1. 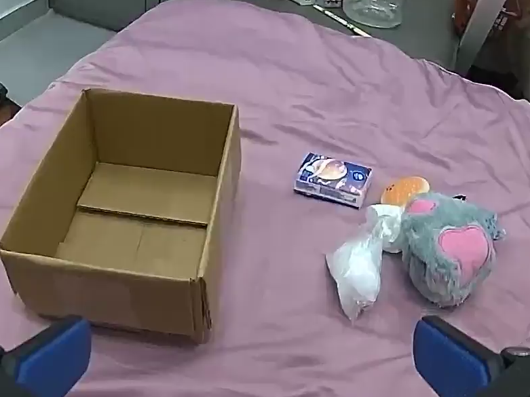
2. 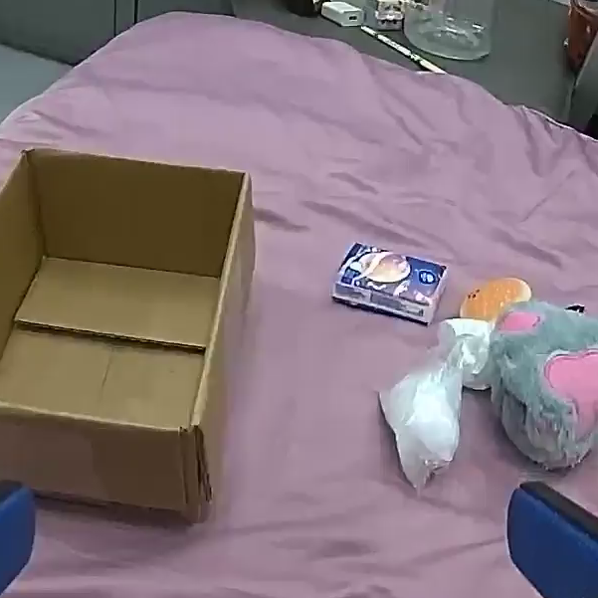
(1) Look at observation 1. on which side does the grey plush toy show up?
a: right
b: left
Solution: a
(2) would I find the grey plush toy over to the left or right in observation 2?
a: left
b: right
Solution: b
